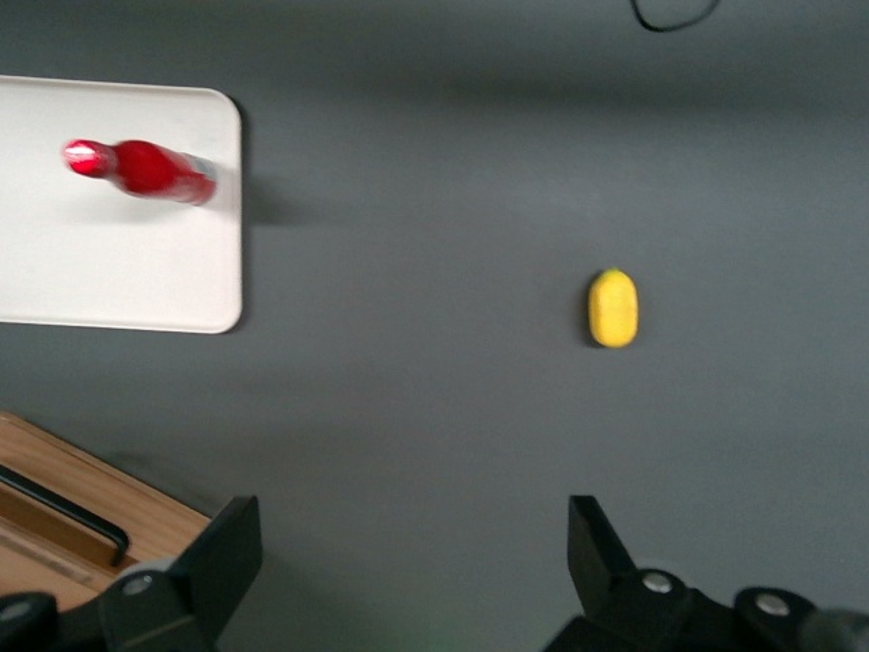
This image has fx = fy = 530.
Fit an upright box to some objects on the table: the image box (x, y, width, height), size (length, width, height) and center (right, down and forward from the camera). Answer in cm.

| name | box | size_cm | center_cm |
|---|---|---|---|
| yellow oval object | [588, 269, 50, 79] | [8.1, 4.8, 4.8] | [19.5, -2.2, 58.1] |

